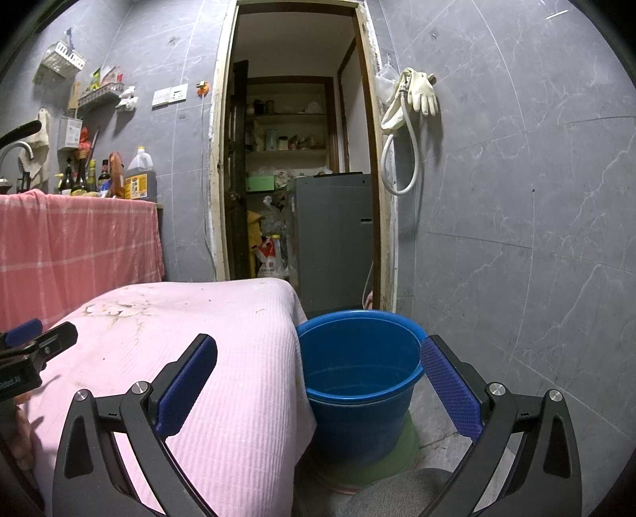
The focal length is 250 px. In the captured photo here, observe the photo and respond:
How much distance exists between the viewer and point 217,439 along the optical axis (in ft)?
0.45

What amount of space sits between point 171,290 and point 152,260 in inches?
15.00

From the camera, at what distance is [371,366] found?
1.734 ft

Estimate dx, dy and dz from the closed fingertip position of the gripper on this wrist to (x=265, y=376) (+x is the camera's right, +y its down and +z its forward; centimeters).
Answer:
(-5.0, 7.3, 9.1)

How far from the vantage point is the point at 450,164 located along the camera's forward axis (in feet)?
2.31

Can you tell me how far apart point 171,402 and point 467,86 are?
928mm

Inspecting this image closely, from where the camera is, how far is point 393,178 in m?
0.95

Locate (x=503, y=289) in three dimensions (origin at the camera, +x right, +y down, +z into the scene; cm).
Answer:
(52.3, 6.7, 53.0)

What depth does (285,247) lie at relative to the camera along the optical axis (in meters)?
1.91

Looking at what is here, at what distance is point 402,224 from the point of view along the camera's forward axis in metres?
1.00

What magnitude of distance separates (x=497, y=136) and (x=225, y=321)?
2.546ft

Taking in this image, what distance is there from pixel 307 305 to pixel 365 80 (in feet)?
4.19

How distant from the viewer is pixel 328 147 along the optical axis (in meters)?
2.07

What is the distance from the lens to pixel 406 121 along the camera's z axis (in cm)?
77.5

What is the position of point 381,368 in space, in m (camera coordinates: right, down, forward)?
(0.153, 0.237, 0.514)

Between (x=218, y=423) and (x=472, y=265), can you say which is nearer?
(x=218, y=423)

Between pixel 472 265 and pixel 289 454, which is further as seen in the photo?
pixel 472 265

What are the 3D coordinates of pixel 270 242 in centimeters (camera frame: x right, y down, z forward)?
(-34.8, -17.5, 185.5)

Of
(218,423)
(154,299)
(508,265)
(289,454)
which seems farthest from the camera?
(508,265)

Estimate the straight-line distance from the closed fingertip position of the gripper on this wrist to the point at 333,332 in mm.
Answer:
410

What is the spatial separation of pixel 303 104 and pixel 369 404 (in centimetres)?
245.8

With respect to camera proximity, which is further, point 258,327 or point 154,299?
point 154,299

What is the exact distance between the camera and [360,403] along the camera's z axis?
28.2 cm

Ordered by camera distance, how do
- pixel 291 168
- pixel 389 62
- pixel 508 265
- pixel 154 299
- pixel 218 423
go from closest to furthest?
pixel 218 423
pixel 154 299
pixel 508 265
pixel 389 62
pixel 291 168

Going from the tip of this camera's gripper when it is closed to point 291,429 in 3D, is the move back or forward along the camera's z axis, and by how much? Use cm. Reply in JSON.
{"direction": "forward", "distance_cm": 7.2}

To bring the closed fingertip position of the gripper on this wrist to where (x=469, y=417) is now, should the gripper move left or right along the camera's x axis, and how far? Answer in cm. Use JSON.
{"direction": "right", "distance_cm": 5.1}

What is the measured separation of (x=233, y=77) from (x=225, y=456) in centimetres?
221.5
